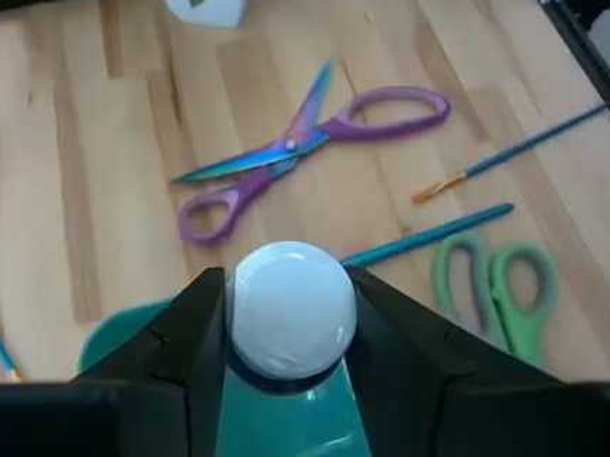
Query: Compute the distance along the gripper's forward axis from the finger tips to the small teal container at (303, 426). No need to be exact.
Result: 0.11 meters
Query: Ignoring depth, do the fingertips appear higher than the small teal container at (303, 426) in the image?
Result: Yes
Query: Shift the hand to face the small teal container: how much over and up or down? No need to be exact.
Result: Right by 0.02 meters and down by 0.15 meters
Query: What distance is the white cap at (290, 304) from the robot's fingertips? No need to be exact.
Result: 0.02 meters
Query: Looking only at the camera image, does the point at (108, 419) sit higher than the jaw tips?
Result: No
